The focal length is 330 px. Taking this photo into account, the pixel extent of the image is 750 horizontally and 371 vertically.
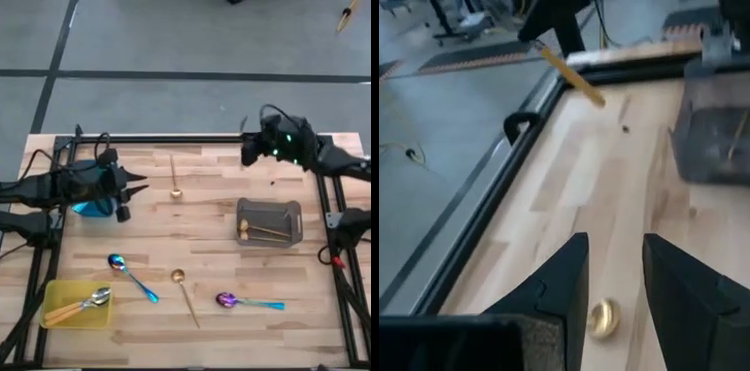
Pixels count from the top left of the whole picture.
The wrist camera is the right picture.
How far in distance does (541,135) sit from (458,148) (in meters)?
1.967

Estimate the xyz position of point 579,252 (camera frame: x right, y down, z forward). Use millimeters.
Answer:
(4, 18, 88)

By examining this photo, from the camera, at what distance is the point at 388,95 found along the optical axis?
11.863ft

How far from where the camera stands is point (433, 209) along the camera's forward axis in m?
2.005

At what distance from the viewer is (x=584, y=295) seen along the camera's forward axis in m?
0.085

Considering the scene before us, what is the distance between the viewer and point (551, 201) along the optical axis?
482 millimetres

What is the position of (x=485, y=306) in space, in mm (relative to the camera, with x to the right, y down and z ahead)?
(-90, 139, 386)

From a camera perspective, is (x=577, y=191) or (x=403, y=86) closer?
(x=577, y=191)

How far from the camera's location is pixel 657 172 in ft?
1.511

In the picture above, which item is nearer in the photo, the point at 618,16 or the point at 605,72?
the point at 605,72

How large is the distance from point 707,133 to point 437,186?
1972mm

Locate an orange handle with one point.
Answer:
(574, 75)

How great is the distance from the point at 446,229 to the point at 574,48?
1236 millimetres

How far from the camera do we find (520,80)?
298.1 cm

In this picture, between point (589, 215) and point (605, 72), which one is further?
point (605, 72)

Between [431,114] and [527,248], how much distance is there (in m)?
2.857

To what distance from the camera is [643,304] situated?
33.1 centimetres

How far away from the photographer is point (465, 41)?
426.3 cm
